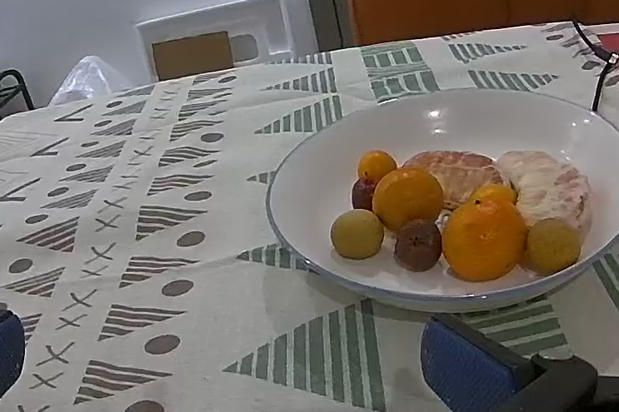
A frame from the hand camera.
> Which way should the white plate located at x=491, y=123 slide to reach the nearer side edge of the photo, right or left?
Right
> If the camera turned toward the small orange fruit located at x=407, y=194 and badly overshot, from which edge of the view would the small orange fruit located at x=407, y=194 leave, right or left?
Left
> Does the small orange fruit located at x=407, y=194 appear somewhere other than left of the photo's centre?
Yes
